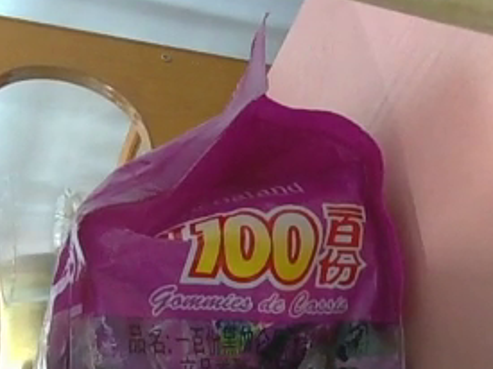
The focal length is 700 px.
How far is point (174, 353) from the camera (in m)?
0.15
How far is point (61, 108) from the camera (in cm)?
52.6
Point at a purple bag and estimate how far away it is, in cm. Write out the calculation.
Position in the image: (232, 251)
Edge pixels: (58, 263), (398, 257)
Apparent size = √((398 - 58)² + (263 - 257)²) = 340 px
True size ≈ 7.7 cm
Distance = focal length · true size / apparent size = 700 · 7.7 / 340 = 15.9 cm
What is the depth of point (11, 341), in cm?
48.7
